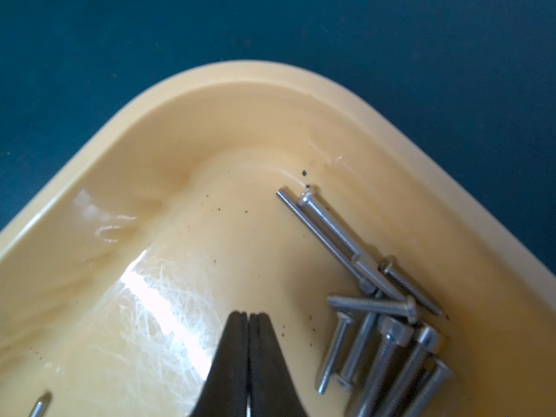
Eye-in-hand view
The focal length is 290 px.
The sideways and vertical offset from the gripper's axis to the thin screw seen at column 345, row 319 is 4 centimetres to the right and 2 centimetres down.
